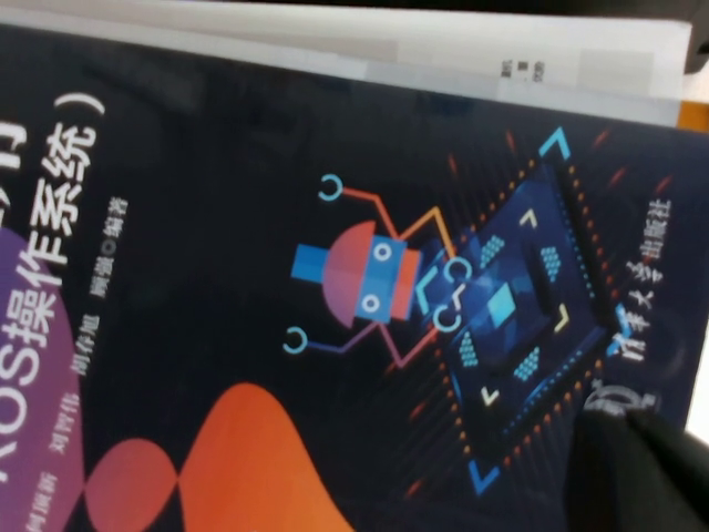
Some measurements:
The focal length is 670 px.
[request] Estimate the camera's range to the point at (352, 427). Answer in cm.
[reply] Close to 15.9 cm.
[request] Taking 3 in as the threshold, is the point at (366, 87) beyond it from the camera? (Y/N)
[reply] Y
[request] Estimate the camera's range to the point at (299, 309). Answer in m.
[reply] Depth: 0.165 m.
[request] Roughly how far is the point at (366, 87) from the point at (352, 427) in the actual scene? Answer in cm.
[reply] I get 8.3 cm.
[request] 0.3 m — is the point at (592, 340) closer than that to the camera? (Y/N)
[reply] Y
